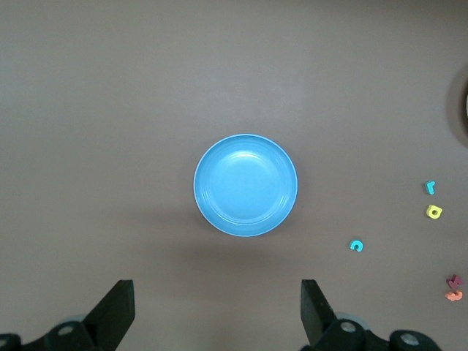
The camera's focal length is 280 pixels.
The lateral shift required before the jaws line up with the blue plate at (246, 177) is 0.03 meters to the right.
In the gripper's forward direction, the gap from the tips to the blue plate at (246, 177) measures 0.40 meters.
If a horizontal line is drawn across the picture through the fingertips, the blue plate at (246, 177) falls above it.
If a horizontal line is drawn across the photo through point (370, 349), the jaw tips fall above it.
